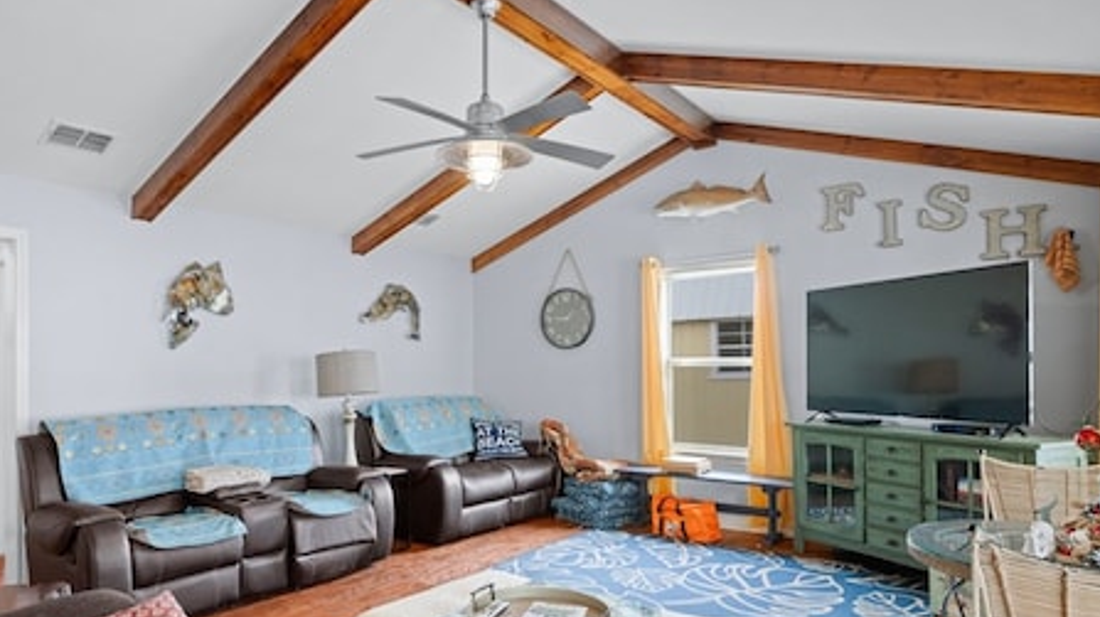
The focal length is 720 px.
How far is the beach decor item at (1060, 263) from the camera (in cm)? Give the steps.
Opposite edges: (1059, 227), (1066, 292)
Real size ≈ 36.0 cm
Size in pixels = √((1066 − 1059)² + (292 − 227)²) = 65 px
Distance from the camera = focal length × real size / size in pixels = 720 × 36.0 / 65 = 398.8 cm
